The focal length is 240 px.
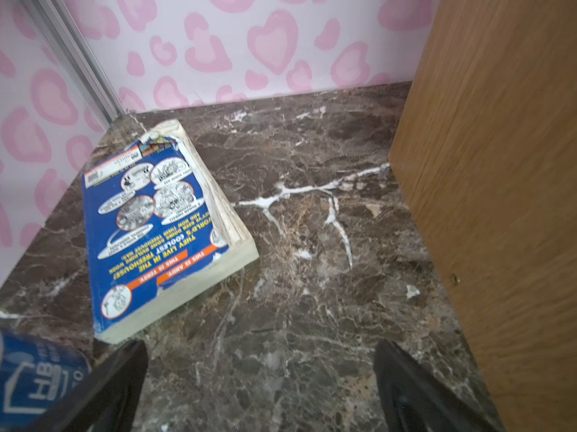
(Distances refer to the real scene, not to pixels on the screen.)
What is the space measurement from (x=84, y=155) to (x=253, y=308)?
1.248 feet

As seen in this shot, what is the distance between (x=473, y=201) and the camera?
0.511 ft

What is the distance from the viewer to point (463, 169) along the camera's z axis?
162 millimetres

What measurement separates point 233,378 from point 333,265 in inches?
4.23

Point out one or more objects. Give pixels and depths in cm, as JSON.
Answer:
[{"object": "blue book", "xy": [153, 228], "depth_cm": 19.8}]

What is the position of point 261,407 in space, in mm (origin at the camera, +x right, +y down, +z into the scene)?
(-18, 113, 151)

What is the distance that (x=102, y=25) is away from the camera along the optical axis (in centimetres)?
31.7

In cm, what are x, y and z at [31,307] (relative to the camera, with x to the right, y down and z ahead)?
(-23.0, 7.7, 18.9)

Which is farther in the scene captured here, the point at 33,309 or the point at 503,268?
the point at 33,309

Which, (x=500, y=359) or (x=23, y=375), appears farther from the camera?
(x=500, y=359)

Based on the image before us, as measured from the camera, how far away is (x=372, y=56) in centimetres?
37.1

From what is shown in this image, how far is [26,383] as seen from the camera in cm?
11.1

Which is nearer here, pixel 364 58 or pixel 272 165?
pixel 272 165

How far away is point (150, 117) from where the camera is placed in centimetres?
35.9

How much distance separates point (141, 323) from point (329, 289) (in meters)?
0.146

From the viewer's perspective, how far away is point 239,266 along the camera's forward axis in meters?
0.200

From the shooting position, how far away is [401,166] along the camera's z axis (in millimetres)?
241

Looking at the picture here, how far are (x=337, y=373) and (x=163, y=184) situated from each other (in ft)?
0.685
